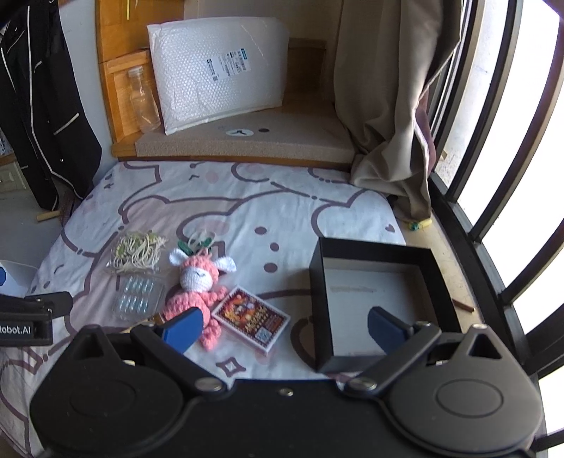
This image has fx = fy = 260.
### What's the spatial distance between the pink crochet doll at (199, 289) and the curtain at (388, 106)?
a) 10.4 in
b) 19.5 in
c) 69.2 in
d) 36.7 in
b)

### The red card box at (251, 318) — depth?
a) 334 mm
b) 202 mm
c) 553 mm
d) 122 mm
a)

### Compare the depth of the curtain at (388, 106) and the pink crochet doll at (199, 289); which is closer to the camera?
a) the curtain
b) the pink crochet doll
b)

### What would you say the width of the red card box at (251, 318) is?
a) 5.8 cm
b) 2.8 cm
a)

